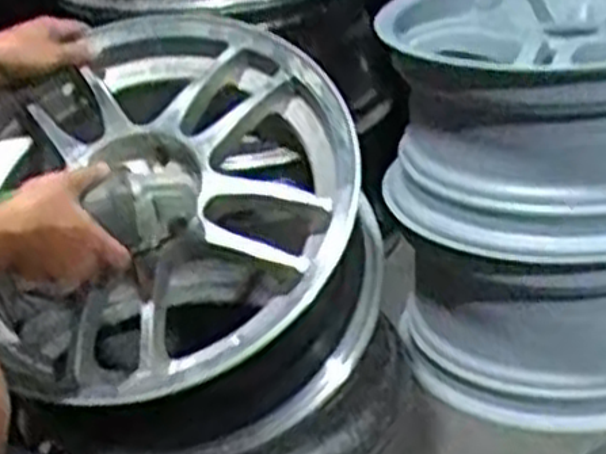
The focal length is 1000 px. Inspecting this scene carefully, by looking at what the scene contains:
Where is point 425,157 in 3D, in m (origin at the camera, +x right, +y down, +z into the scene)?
(0.148, -0.084, 1.207)

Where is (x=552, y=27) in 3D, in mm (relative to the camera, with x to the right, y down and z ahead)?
(302, -241, 1198)

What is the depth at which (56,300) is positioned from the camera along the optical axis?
1.376 meters

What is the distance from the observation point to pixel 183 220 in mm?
955

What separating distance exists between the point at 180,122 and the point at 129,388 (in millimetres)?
325

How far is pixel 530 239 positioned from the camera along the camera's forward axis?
1.179 metres

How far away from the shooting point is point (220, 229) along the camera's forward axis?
101.3 cm

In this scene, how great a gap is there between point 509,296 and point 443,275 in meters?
0.083

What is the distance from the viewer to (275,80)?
3.557ft

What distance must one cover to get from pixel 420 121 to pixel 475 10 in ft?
0.586

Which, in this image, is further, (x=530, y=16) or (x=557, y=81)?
(x=530, y=16)

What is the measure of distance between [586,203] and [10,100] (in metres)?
0.706

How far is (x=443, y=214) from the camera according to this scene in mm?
1198

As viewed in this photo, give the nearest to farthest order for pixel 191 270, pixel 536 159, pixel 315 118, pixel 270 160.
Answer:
pixel 315 118 < pixel 536 159 < pixel 191 270 < pixel 270 160

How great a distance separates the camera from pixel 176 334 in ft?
4.335

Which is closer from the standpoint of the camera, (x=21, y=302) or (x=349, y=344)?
(x=349, y=344)

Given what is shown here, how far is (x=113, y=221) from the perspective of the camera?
928 mm

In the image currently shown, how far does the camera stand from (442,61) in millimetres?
1108

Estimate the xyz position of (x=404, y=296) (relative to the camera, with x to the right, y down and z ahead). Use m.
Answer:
(0.152, 0.104, 1.484)

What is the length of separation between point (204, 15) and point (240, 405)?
1.909 ft

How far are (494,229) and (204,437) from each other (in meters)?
0.421

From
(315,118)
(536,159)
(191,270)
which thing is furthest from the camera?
(191,270)

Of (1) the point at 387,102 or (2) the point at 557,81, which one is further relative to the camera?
(1) the point at 387,102
